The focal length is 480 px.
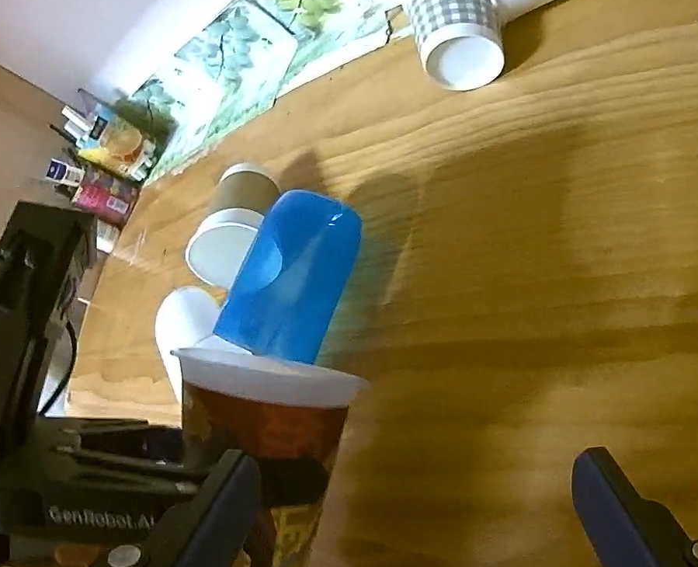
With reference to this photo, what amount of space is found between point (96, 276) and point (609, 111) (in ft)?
2.399

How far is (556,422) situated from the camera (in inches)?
7.08

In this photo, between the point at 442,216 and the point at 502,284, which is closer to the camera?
the point at 502,284

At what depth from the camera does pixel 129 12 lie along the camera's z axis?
48.7 cm

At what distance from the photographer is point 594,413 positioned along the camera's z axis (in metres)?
0.170

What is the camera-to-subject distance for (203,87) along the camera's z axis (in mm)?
613

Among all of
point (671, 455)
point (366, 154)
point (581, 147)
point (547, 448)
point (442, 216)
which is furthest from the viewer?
point (366, 154)

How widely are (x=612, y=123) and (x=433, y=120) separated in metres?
0.123

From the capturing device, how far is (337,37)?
455 mm

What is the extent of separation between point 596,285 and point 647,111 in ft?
0.338

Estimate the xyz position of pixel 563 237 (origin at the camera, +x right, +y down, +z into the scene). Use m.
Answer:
(0.100, -0.023, 0.211)

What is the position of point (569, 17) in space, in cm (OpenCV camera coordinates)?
(13.9, -18.4, 26.2)

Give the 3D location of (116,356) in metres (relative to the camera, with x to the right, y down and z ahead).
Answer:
(-0.284, 0.081, 0.528)

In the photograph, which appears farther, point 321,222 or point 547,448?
point 321,222

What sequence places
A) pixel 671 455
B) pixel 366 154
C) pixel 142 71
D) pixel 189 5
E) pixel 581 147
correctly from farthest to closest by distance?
pixel 142 71, pixel 189 5, pixel 366 154, pixel 581 147, pixel 671 455

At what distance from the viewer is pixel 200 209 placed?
497 mm

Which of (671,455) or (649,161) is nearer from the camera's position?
(671,455)

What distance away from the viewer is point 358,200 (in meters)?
0.321

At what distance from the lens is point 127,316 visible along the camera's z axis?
54.1cm

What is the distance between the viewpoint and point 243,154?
0.479 meters

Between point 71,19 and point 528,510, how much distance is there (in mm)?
715

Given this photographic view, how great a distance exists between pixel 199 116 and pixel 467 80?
0.479 m

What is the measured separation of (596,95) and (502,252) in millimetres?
108
